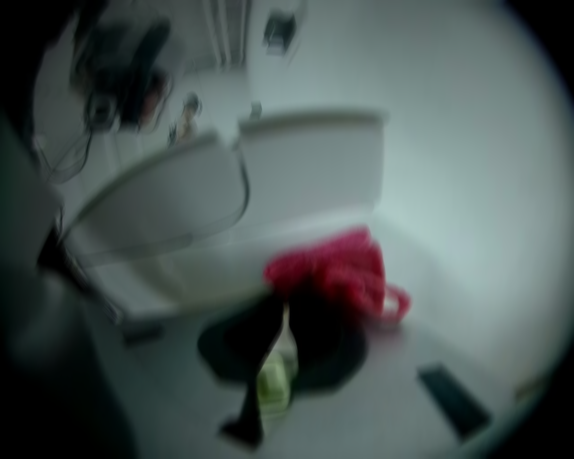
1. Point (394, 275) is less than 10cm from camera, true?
No.
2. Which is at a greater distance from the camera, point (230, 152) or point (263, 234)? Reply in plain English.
It's point (263, 234).
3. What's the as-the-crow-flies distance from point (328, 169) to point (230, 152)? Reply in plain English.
It's about 5.7cm.
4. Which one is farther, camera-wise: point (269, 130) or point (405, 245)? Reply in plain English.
It would be point (405, 245).
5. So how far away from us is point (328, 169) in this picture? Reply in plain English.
Its depth is about 7.8cm.
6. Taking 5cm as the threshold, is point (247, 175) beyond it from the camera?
Yes.
